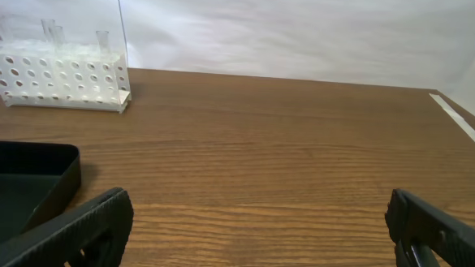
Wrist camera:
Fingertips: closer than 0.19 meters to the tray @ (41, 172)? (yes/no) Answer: no
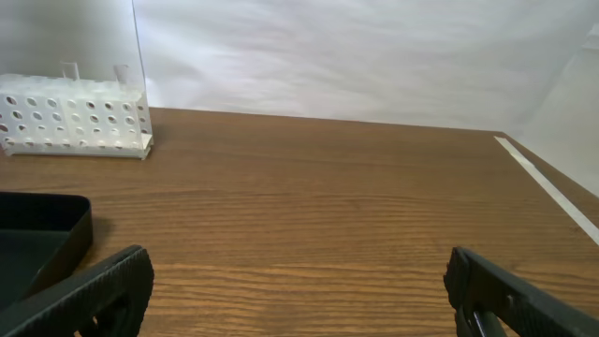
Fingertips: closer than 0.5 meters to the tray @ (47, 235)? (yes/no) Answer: yes
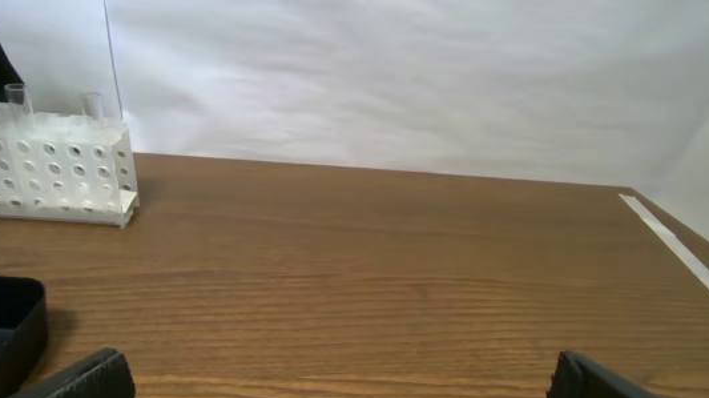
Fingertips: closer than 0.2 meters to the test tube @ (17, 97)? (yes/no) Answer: no
